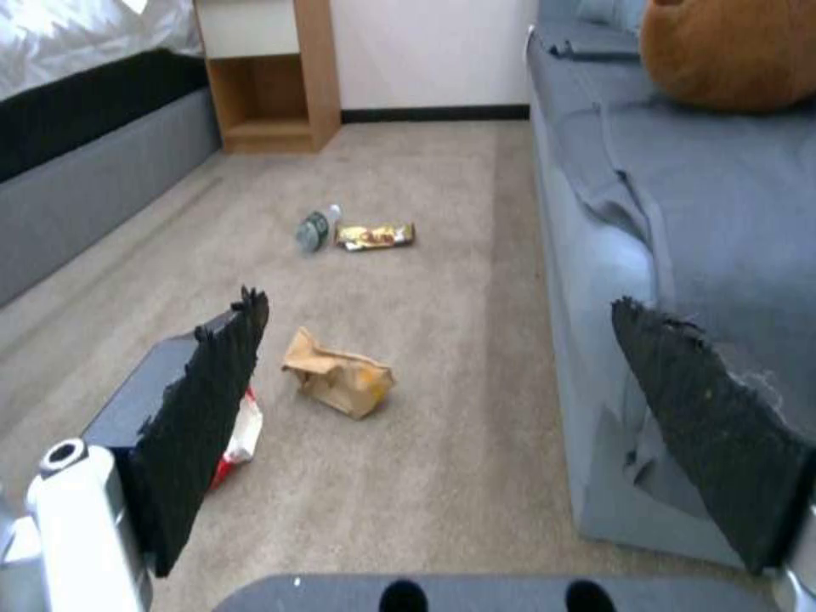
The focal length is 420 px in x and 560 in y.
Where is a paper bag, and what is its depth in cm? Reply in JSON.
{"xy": [337, 380], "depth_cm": 66.3}
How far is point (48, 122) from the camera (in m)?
1.078
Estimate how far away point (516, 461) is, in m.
0.604
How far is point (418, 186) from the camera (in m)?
1.321
